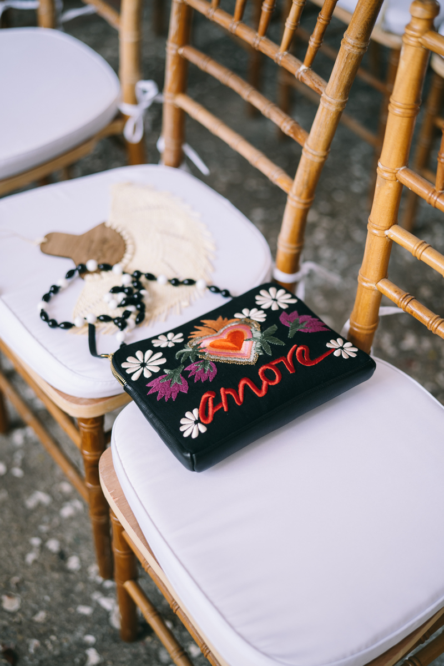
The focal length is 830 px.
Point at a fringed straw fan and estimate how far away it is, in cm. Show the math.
Pixel: (142, 250)
Edges: (42, 251), (208, 232)
Size in the image = √((208 - 42)² + (251 - 232)²) = 167 px
Physical size ≈ 20.0 cm
Distance = focal length · physical size / size in the image = 830 · 20.0 / 167 = 99.4 cm
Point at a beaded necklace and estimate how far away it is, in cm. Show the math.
Pixel: (116, 299)
Edges: (39, 311), (227, 289)
Size in the image = √((227 - 39)² + (311 - 289)²) = 189 px
Physical size ≈ 21.3 cm
Distance = focal length · physical size / size in the image = 830 · 21.3 / 189 = 93.5 cm
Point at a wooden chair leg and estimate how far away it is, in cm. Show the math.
Pixel: (96, 492)
Edges: (89, 419), (105, 577)
Size in the image = √((105 - 89)² + (577 - 419)²) = 159 px
Physical size ≈ 18.9 cm
Distance = focal length · physical size / size in the image = 830 · 18.9 / 159 = 98.7 cm
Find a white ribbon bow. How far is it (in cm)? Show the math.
Pixel: (139, 109)
Edges: (127, 140), (150, 80)
Size in the image = √((150 - 127)² + (140 - 80)²) = 64 px
Physical size ≈ 9.4 cm
Distance = focal length · physical size / size in the image = 830 · 9.4 / 64 = 121.9 cm
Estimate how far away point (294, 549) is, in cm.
75.9
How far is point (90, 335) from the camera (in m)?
0.899
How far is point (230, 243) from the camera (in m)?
1.018
